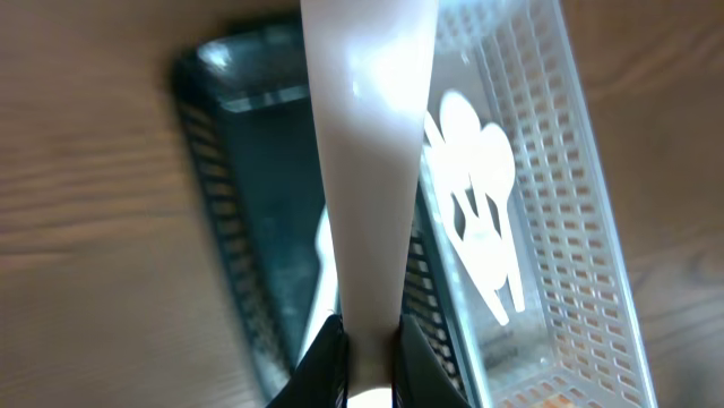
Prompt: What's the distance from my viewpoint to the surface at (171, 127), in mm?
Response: around 279 millimetres

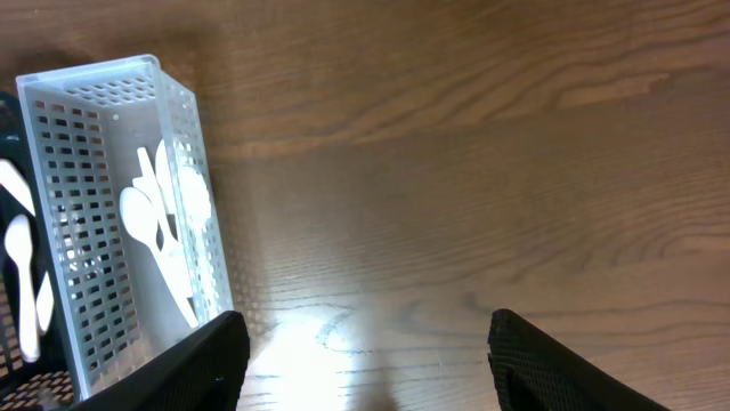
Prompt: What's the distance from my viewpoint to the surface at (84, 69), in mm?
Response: around 305 millimetres

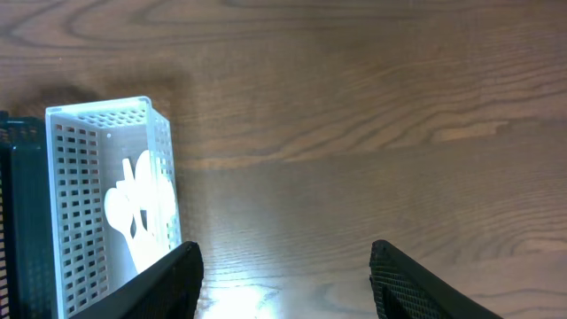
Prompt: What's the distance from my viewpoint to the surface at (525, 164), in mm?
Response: around 422 millimetres

